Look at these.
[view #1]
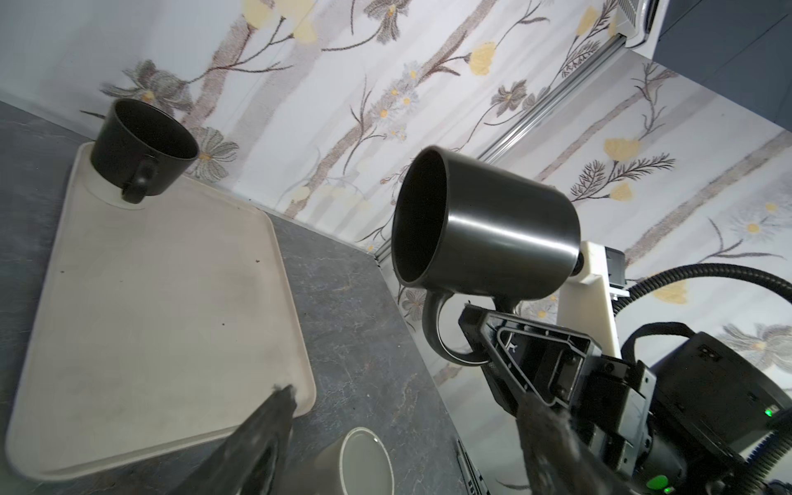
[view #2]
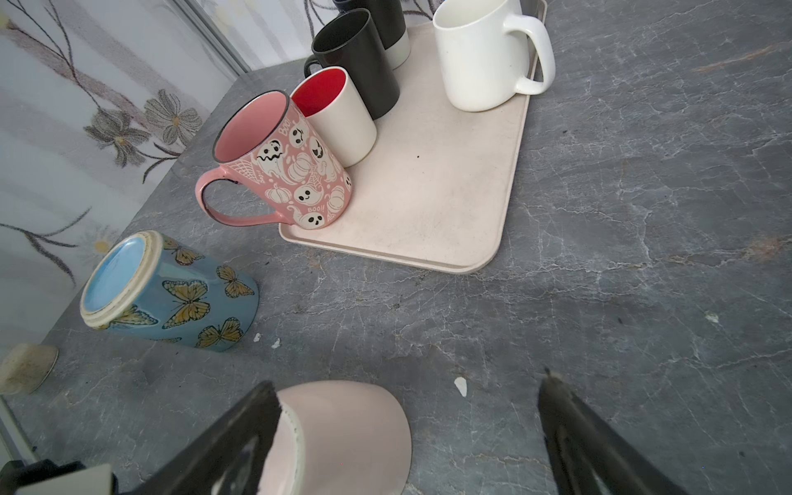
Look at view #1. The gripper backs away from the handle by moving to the right.
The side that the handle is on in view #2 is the right.
